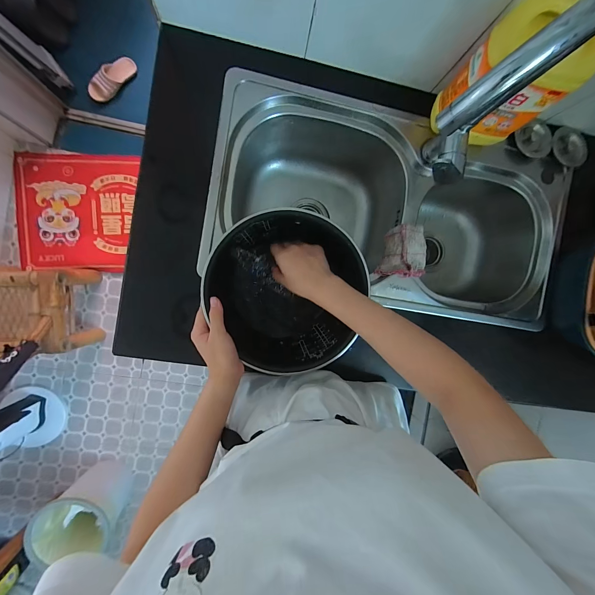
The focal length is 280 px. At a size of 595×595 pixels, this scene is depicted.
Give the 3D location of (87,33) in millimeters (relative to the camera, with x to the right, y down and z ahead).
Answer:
(-877, -1106, 1191)

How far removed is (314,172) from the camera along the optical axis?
71.6 centimetres

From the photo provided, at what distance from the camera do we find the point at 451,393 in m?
0.305

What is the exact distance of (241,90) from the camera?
1.626 feet

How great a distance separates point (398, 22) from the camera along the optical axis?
1.484 ft

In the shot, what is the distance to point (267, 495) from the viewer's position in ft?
0.744

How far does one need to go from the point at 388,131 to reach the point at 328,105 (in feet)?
0.401

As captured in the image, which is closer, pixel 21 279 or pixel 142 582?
pixel 142 582

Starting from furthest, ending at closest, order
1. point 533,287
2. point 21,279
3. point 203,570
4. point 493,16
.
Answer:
point 21,279 > point 533,287 > point 493,16 > point 203,570

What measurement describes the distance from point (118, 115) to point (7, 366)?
1.017m

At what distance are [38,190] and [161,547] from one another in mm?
1471

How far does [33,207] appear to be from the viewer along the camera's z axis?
1151 mm

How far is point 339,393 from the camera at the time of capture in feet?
1.406

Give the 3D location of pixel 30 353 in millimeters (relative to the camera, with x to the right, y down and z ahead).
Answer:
(-776, 161, 826)

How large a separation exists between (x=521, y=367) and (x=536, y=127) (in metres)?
0.567

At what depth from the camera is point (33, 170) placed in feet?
3.781

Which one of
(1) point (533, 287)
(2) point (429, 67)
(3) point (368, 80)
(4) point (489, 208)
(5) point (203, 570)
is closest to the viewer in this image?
(5) point (203, 570)

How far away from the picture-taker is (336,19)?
1.606 feet

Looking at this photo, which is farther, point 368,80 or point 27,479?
point 27,479

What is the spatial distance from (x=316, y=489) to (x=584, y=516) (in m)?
0.176

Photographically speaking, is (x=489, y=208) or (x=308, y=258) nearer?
(x=308, y=258)

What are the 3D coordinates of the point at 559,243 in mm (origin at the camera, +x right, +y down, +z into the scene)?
(534, -109, 580)

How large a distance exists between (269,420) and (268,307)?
0.641ft
